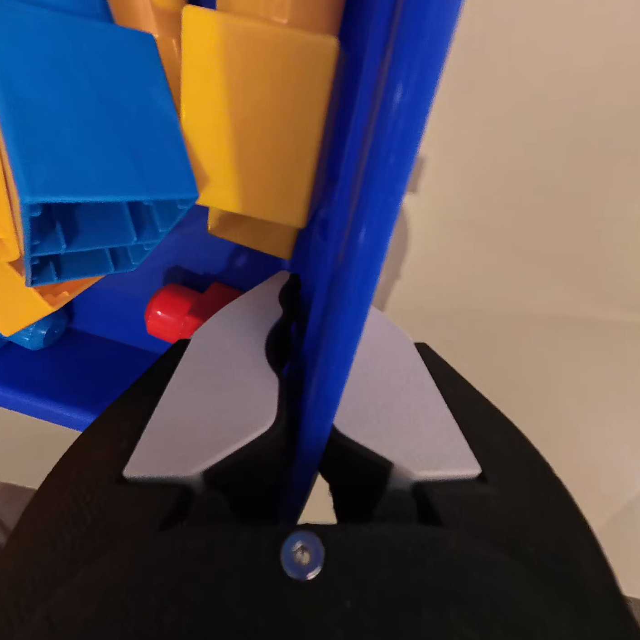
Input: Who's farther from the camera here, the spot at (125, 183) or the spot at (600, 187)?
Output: spot at (600, 187)
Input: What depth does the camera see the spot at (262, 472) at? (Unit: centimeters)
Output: 7.3
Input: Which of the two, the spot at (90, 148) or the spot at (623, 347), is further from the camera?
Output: spot at (623, 347)
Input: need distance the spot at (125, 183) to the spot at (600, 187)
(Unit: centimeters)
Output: 21.9
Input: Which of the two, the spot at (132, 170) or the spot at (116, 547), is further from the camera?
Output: spot at (132, 170)
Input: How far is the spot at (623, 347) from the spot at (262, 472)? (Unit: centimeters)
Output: 26.2
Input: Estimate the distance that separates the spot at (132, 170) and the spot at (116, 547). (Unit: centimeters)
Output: 7.1
